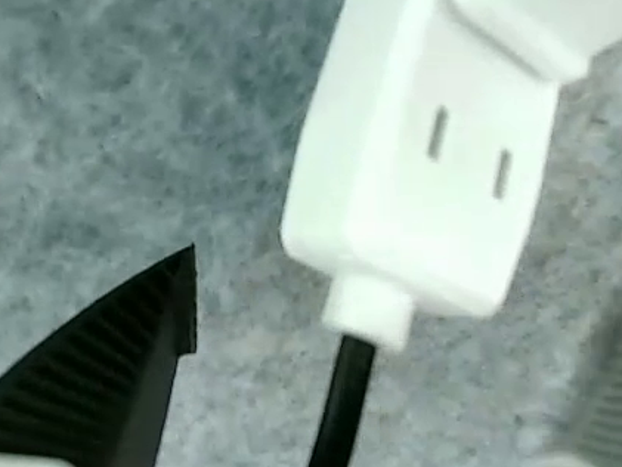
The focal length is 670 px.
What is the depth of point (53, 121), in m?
0.11
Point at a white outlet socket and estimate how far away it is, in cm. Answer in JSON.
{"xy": [420, 166], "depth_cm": 8.7}
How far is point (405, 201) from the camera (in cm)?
8.6
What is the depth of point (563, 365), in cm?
15.8
